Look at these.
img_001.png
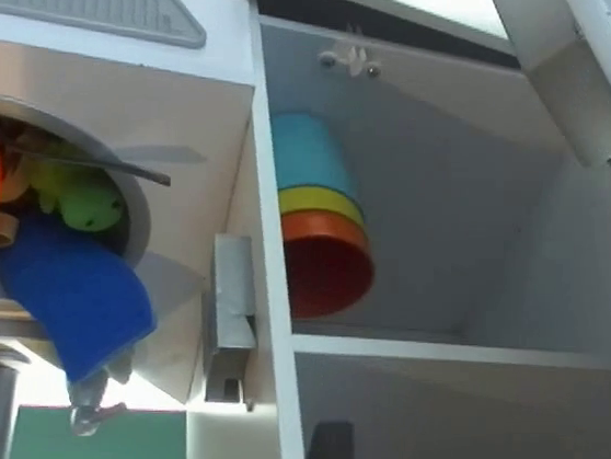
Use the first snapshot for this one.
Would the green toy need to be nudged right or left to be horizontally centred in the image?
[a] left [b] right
[b]
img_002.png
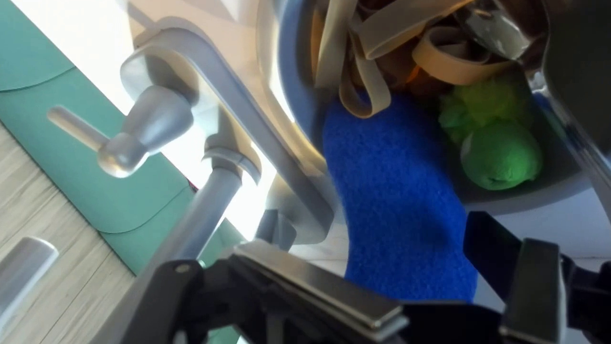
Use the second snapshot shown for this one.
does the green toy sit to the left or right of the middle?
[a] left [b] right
[b]
